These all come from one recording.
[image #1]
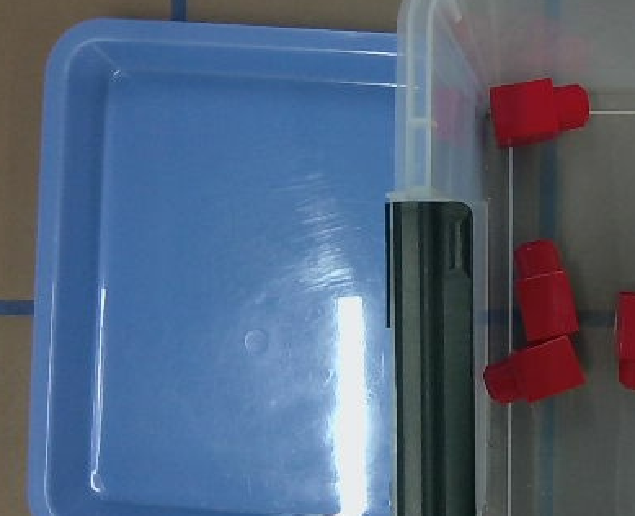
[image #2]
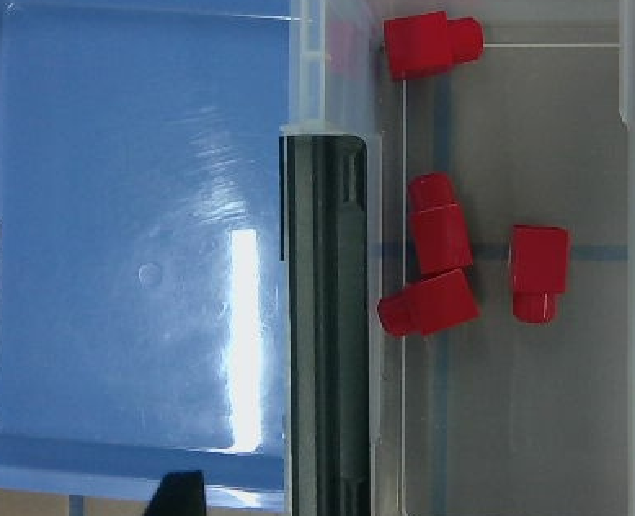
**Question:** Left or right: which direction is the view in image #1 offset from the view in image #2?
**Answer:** left

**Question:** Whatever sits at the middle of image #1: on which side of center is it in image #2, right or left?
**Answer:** left

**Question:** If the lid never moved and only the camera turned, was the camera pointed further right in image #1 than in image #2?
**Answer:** no

